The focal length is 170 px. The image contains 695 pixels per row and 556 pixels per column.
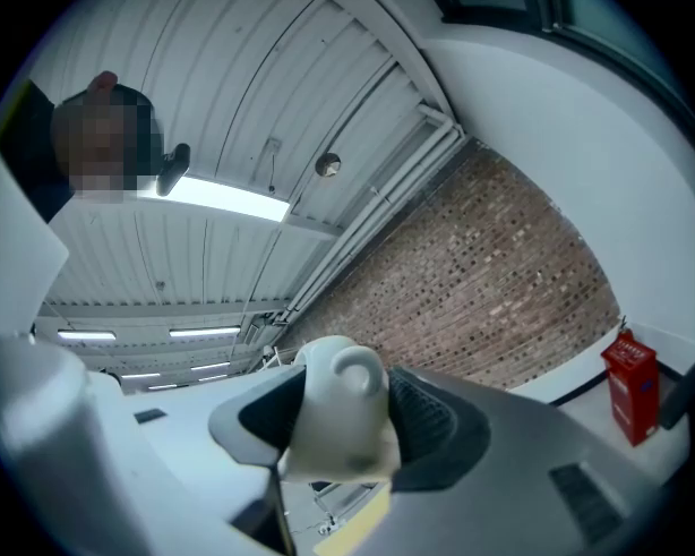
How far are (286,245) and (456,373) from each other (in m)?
2.332

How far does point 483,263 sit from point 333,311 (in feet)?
6.606

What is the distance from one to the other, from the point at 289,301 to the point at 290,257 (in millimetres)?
1165

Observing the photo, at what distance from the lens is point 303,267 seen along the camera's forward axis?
8.516 feet

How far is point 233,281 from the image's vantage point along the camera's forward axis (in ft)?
6.953

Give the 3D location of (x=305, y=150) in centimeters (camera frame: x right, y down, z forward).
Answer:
(-35.5, -107.1, 121.4)

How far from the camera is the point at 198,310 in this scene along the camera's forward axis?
202.5 centimetres

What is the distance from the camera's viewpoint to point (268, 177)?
1272 mm

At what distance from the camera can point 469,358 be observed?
125.7 centimetres

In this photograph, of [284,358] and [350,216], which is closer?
[350,216]

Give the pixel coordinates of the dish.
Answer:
[337,416]

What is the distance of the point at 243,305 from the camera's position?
2.551 metres

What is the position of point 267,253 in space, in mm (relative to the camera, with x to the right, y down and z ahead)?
(-990, -311, 1997)

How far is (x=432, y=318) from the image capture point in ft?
5.040

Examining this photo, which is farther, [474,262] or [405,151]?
[405,151]

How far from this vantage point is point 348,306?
2340mm

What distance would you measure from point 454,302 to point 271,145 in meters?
2.039

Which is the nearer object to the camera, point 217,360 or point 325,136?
point 325,136
